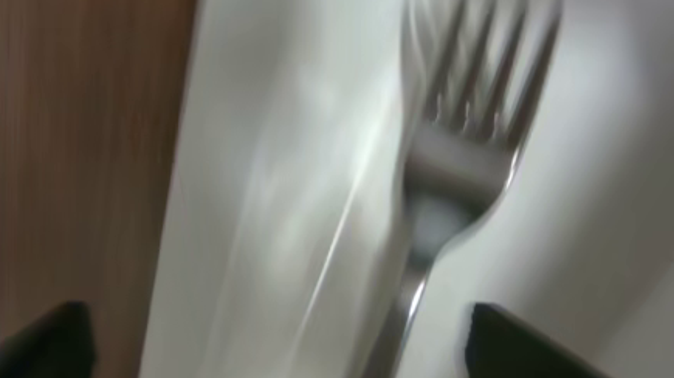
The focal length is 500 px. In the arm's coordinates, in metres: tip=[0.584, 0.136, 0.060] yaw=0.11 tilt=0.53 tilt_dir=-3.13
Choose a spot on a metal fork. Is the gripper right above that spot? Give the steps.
Metal fork: at (465, 137)
Where the gripper would land: (382, 196)
Gap right in the image: about 0.021 m
Gap up in the image: about 0.022 m
Image right, in the arm's axes = (cos(yaw), sin(yaw)) = (cos(0.11), sin(0.11)) = (0.994, 0.110)
Image up, in the arm's axes = (-sin(yaw), cos(yaw)) = (-0.110, 0.994)
Move = gap right * image right + gap up * image up = 0.021 * (0.994, 0.110) + 0.022 * (-0.110, 0.994) = (0.018, 0.024) m
Target = tip + move = (0.584, 0.136) + (0.018, 0.024) = (0.602, 0.160) m
Distance to move = sqrt(0.018^2 + 0.024^2) = 0.030 m
Lined up (within 0.02 m)? 0.030 >= 0.02, so no
